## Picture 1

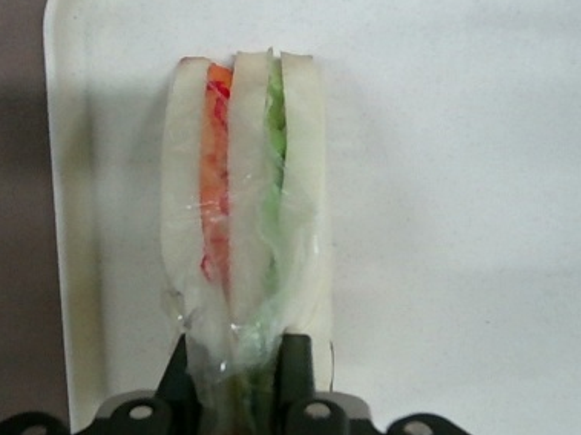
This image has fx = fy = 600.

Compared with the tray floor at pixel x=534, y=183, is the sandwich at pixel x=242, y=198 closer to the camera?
Yes
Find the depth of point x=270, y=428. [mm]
139 mm
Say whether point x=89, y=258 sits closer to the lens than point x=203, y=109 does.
No
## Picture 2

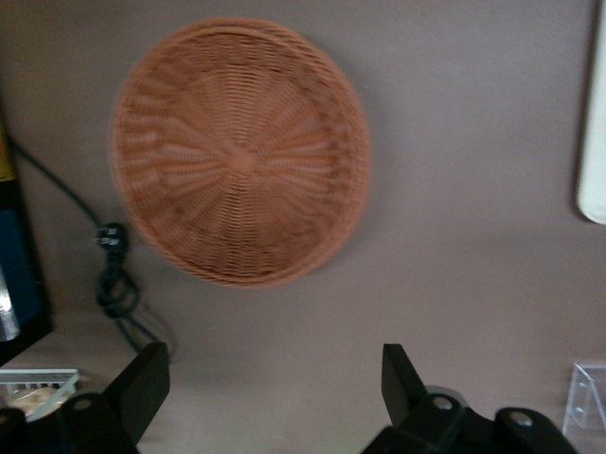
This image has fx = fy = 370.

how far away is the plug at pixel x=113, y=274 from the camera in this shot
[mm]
514 mm
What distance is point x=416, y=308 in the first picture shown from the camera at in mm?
238 mm
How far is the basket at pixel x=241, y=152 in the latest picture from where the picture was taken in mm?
444 mm
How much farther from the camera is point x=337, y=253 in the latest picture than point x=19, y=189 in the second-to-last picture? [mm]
266 mm
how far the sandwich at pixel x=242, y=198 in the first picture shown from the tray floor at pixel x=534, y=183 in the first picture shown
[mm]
132 mm
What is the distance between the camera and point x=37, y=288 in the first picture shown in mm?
225 mm
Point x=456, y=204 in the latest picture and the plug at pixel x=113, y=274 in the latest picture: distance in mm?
469 mm
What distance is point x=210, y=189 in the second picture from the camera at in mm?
461 mm
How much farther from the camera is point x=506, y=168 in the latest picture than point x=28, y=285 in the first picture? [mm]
203 mm
